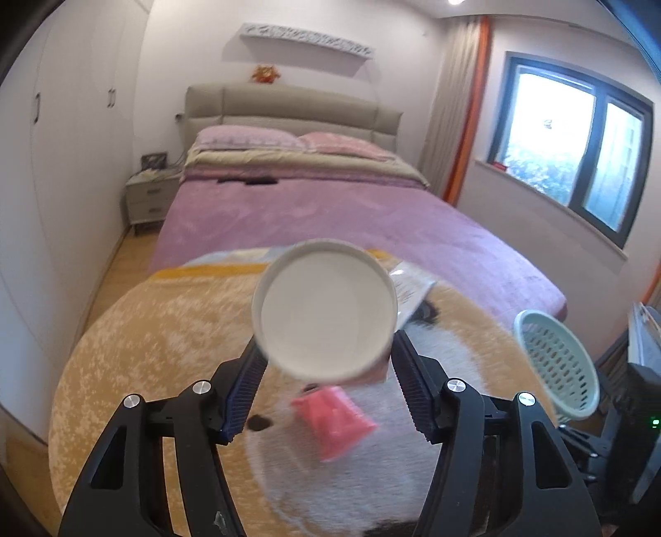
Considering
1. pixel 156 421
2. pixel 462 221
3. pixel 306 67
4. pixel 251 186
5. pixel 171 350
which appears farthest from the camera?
pixel 306 67

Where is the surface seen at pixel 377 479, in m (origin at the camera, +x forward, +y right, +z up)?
(0.150, 0.037, -0.164)

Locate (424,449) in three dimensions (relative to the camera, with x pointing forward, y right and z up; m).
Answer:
(0.175, 0.083, -0.156)

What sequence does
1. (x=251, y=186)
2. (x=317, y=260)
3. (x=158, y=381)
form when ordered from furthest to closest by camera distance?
(x=251, y=186), (x=158, y=381), (x=317, y=260)

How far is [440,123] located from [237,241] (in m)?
2.42

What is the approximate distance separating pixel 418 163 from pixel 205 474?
299.4 centimetres

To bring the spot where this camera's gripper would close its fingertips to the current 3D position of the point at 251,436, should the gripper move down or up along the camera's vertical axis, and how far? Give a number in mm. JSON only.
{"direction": "down", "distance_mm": 95}

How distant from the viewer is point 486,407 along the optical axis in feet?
0.20

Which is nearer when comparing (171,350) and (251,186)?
(171,350)

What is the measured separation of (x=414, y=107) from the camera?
2144mm

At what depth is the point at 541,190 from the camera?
4.818 ft

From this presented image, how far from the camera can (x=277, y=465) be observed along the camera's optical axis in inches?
5.91

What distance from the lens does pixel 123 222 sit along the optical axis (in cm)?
145.6

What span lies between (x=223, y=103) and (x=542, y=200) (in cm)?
252.8

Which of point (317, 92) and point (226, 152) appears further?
point (317, 92)

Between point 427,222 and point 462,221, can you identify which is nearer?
point 427,222

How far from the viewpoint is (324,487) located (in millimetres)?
142

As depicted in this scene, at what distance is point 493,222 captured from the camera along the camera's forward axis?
187.0cm

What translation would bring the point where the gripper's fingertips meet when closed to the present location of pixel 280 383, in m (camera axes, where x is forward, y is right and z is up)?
(0.080, -0.045, -0.064)

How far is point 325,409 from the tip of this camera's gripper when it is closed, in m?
0.08

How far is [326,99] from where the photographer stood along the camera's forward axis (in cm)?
172.9

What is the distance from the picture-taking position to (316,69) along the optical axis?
1653 millimetres

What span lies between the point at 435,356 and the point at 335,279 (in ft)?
0.69

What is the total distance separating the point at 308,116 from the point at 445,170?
4.564 feet

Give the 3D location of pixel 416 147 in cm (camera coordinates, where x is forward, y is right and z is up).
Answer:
(243.6, 93.7, 138.3)

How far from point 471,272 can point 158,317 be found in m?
0.95

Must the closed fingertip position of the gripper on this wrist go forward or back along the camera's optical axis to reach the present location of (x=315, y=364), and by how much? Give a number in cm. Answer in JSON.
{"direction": "back", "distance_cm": 4.0}
